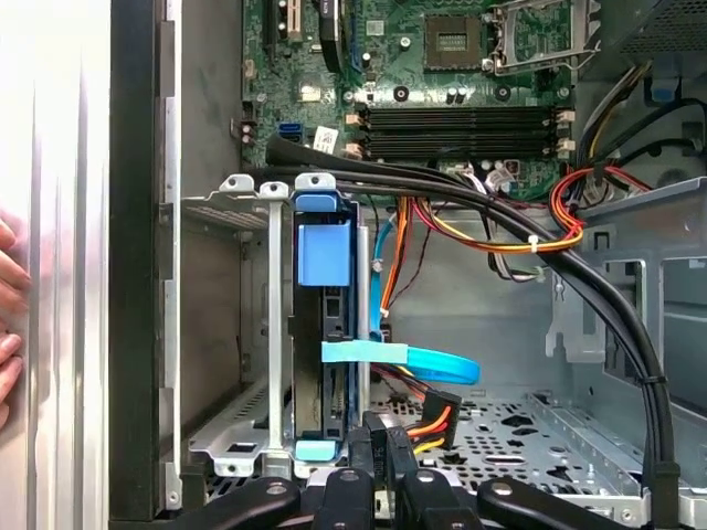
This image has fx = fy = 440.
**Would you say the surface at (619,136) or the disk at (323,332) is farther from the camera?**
the surface at (619,136)

